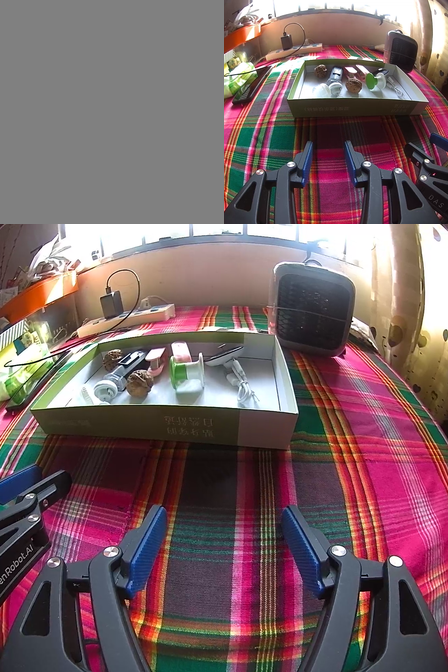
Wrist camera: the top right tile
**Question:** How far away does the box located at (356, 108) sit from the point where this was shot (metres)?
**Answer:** About 0.14 metres from the camera.

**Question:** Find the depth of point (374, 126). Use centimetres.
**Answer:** It's roughly 15 centimetres from the lens.

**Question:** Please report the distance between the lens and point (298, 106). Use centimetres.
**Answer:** About 13 centimetres from the camera.

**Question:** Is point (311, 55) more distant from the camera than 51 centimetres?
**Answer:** No

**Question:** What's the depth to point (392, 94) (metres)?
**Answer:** The camera is 0.20 metres from point (392, 94).

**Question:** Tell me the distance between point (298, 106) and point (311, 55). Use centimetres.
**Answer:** 30 centimetres

